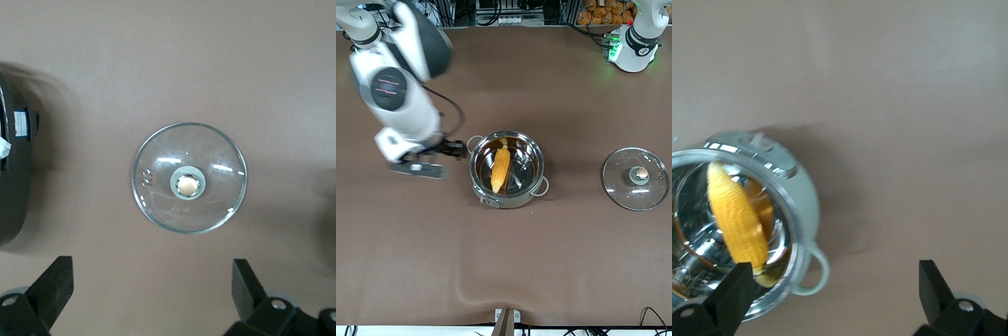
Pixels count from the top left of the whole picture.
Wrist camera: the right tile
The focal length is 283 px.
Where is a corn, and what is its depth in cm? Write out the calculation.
Location: (734, 220)
Edges: (718, 226), (754, 209)
Span in the image = √((754 − 718)² + (226 − 209)²) = 40 px
True span ≈ 4.5 cm
Distance from the camera = focal length × true span ÷ span in the image = 283 × 4.5 ÷ 40 = 31.8 cm
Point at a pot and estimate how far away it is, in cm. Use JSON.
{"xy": [803, 198], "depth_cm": 36.3}
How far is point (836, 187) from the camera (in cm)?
45.6
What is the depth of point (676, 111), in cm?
43.3
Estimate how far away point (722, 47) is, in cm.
41.3
